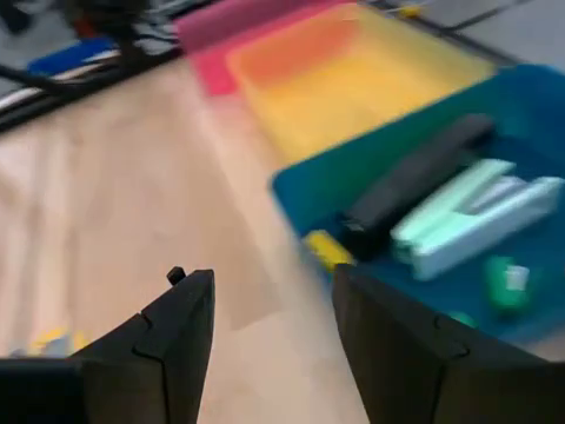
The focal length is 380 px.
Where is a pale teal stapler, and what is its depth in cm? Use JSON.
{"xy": [486, 204], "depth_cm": 29.2}
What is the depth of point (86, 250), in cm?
42.2
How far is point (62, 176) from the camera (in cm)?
54.1
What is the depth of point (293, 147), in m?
0.371
